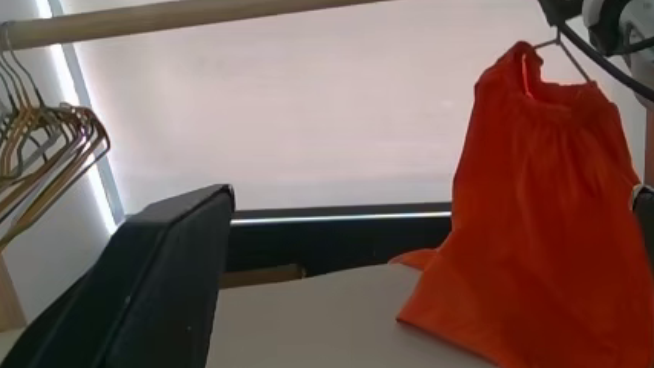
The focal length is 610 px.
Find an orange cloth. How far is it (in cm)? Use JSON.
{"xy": [539, 284], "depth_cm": 58.1}
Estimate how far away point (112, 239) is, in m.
0.076
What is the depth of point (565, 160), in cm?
57.8
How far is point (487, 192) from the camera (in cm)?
62.6
